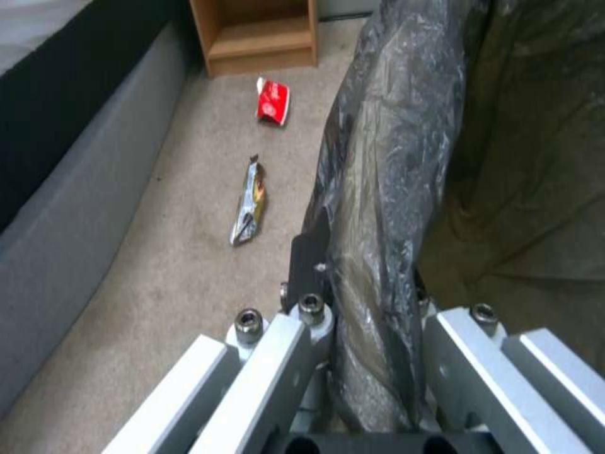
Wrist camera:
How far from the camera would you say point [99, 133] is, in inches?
25.0 in
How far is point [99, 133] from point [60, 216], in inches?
6.0 in
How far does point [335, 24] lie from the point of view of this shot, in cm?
121.8 cm
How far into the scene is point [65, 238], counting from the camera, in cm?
56.9 cm
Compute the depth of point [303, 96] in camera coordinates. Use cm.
96.4 cm
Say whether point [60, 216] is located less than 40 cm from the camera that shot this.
no
